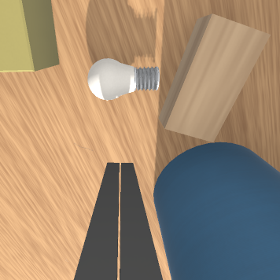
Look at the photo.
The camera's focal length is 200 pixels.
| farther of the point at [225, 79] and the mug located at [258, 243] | point at [225, 79] |
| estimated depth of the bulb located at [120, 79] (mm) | 93 |
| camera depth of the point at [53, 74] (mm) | 105 |
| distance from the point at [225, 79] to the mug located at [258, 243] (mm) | 68 |
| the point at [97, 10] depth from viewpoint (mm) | 95 |
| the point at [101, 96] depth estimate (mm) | 96 |
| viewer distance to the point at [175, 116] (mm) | 103 |
